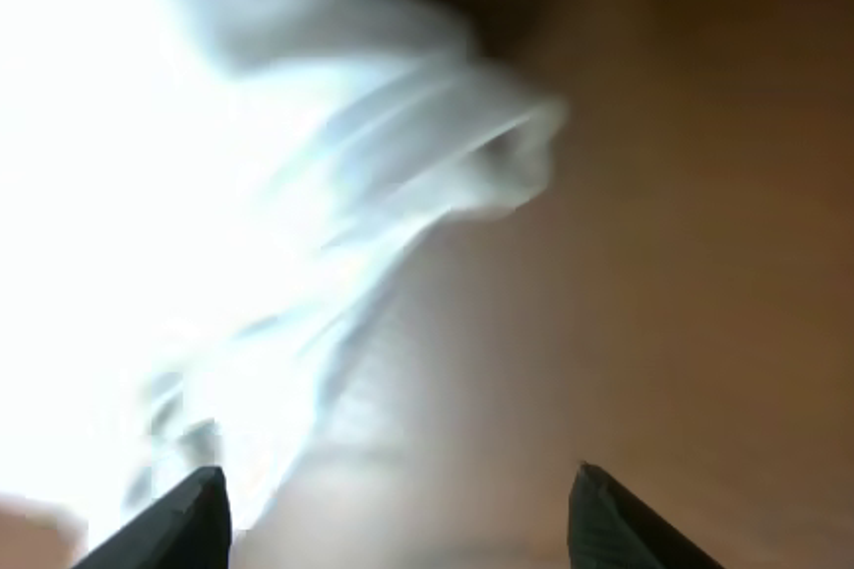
**How much more must the gripper move forward for its fingers to be level with the shirt at 8,227? No need to be exact.**
5 in along the approach axis.

**The shirt at 8,227 — how much sideways and how much up or down to line up? No need to be exact.**
About 5 in to the left and 0 in up.

